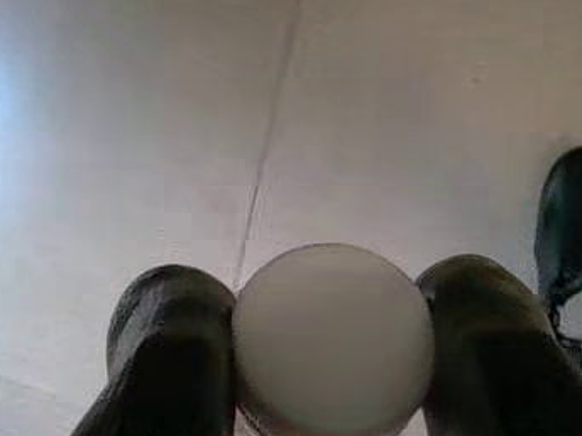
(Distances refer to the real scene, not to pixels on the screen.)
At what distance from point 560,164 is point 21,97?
0.559 meters

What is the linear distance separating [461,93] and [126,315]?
58.4 cm

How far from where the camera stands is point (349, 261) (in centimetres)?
9.4

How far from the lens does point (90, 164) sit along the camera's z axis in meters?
0.739

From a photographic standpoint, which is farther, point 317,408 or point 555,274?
point 555,274

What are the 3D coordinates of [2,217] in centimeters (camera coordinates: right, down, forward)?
(-33.2, 0.0, 78.2)

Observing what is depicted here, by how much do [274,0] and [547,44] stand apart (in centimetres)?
25.3

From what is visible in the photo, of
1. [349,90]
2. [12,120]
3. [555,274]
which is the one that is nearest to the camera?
[555,274]

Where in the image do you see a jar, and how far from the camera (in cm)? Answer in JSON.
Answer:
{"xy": [334, 369], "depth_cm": 8.2}

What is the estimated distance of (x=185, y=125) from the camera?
27.85 inches

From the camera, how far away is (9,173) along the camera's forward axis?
0.772 meters

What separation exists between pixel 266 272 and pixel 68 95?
69.9 cm

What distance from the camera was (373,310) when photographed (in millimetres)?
87

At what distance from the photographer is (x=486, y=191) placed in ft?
2.089

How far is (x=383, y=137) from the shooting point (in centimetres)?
65.7

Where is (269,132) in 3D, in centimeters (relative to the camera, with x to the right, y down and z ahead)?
(-2.1, -8.3, 68.6)

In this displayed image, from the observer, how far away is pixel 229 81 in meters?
0.690

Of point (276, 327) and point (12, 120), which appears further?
point (12, 120)
